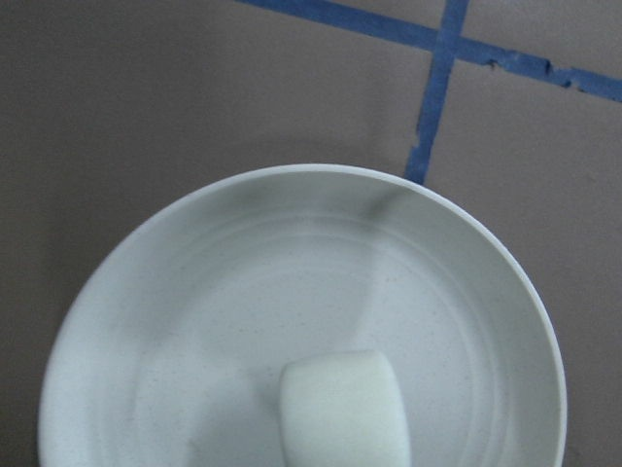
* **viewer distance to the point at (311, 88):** 196 millimetres
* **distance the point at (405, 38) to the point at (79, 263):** 172 millimetres
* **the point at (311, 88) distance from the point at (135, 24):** 79 millimetres
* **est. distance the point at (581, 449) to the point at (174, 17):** 268 millimetres
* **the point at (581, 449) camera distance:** 210 millimetres
